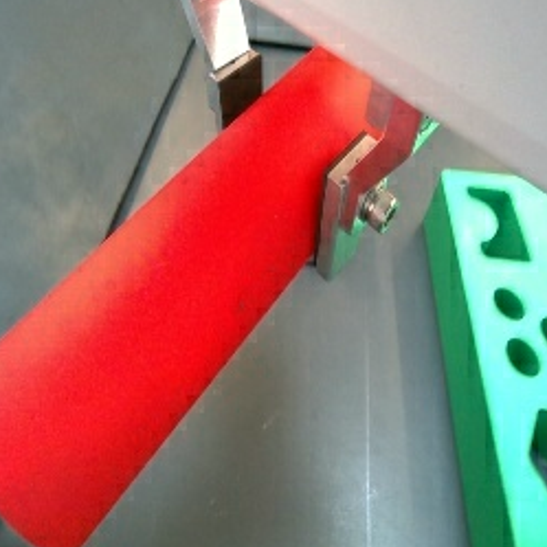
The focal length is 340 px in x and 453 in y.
**please estimate depth for the spot at pixel (211,214)**
Around 4.4 inches.

**please estimate depth for the spot at pixel (469,332)**
Around 9.6 inches.

**please estimate depth for the spot at pixel (539,308)**
Around 9.7 inches.

**please estimate depth for the spot at pixel (447,291)**
Around 11.1 inches.

**please estimate depth for the spot at pixel (532,350)**
Around 9.2 inches.

**please estimate depth for the spot at pixel (229,277)**
Around 4.5 inches.

**If you measured straight from the spot at pixel (447,291) to the spot at pixel (211,214) with a ruler, what would you get?**
Estimated: 9.3 inches.

